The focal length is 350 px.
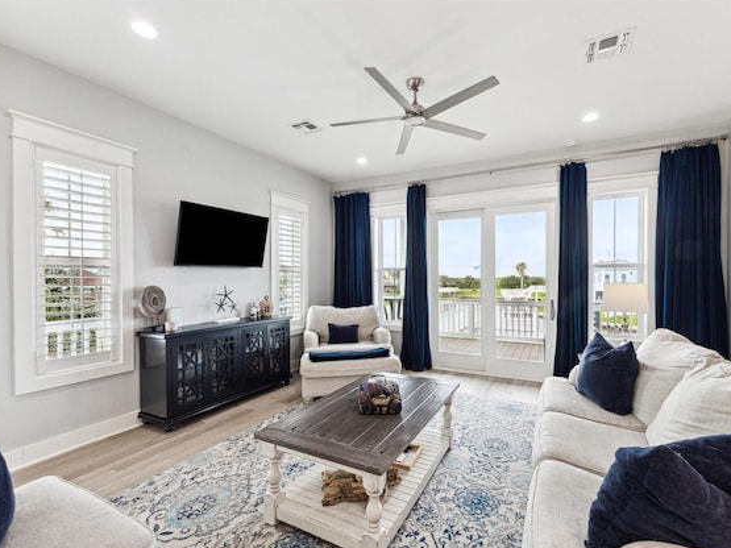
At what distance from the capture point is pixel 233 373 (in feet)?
11.6

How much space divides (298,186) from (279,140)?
1.05 meters

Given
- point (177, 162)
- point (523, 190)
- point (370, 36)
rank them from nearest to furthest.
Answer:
point (370, 36) < point (177, 162) < point (523, 190)

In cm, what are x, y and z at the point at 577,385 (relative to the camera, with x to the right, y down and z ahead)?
(152, 79, 240)

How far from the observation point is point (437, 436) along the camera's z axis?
8.59ft

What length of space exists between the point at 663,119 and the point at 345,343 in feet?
13.0

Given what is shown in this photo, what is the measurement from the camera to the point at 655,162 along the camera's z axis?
137 inches

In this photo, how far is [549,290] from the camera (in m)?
4.06

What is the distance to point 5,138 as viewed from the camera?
2.44 m

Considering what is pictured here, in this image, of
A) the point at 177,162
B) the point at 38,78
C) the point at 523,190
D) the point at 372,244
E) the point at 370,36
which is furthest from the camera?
the point at 372,244

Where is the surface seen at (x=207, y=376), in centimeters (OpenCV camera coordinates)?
(-144, 94, 330)

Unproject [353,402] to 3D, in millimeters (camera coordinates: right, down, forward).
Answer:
(-71, 862, 2351)

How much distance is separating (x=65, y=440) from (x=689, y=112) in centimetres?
585

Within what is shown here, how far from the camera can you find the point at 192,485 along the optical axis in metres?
2.21

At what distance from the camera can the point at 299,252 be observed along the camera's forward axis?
4.99 meters

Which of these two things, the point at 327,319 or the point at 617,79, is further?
the point at 327,319

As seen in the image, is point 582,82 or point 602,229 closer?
point 582,82

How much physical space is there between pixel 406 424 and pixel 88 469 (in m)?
2.18

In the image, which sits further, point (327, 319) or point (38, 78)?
point (327, 319)

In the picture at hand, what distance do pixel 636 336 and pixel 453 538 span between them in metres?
3.35

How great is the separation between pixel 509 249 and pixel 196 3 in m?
3.84

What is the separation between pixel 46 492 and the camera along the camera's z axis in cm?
138

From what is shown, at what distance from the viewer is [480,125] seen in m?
3.41
